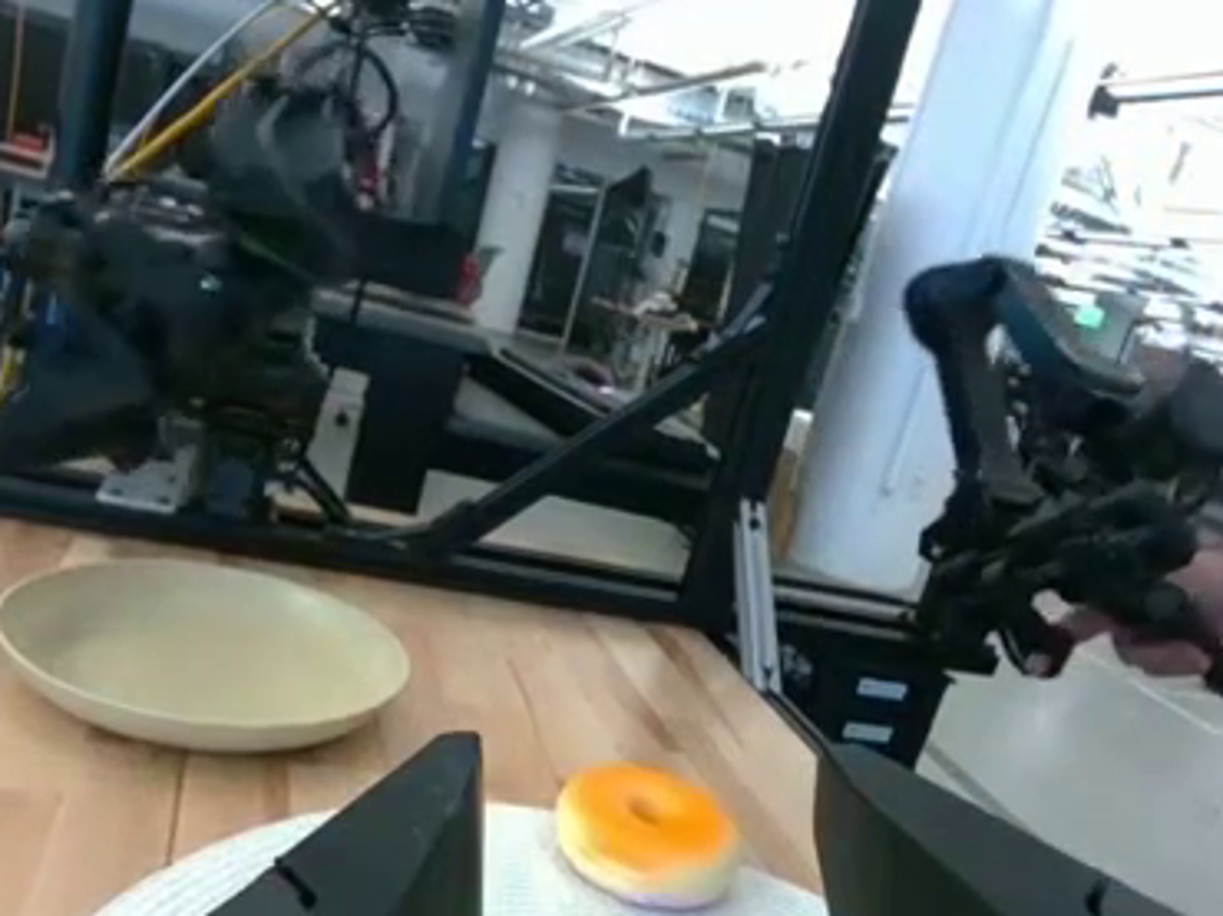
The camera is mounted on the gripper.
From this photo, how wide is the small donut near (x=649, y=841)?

I'd say 7.5 cm.

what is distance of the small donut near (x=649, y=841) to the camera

It's 41.7 cm away.

